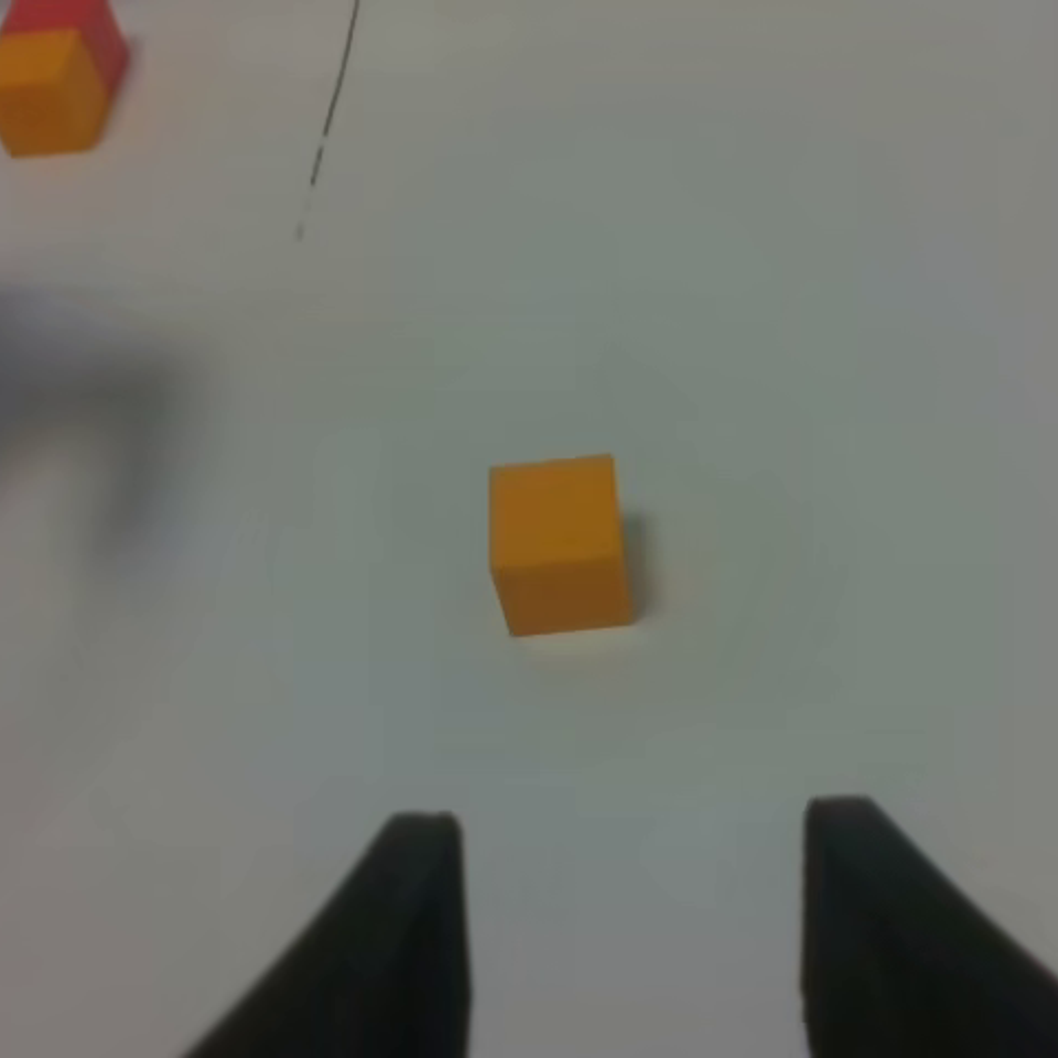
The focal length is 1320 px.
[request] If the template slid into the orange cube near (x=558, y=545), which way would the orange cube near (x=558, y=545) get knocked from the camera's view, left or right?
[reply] right
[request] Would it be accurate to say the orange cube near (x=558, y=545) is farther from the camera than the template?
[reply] no
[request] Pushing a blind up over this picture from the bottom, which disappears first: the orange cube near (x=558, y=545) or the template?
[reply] the orange cube
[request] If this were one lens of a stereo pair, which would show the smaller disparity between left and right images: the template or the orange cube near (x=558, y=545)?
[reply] the template
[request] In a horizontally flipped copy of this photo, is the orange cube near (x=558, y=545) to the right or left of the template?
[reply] left
